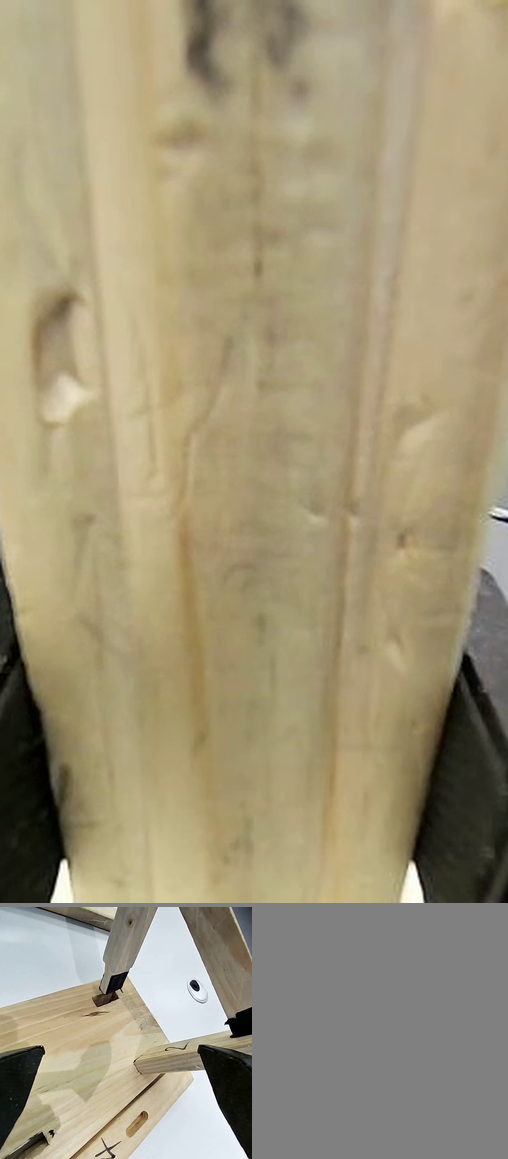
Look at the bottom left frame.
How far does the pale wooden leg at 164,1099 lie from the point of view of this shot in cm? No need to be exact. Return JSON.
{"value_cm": 19}
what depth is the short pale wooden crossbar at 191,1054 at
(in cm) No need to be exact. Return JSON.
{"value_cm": 14}
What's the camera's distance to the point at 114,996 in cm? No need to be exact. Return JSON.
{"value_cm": 20}
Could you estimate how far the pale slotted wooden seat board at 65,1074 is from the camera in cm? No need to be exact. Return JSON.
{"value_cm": 14}
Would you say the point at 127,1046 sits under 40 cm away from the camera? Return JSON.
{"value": true}
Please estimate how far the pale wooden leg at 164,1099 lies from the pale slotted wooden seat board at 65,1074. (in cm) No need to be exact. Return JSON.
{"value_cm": 12}
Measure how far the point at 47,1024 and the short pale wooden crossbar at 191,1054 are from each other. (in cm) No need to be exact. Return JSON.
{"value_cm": 13}
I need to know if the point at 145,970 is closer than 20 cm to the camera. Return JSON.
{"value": false}
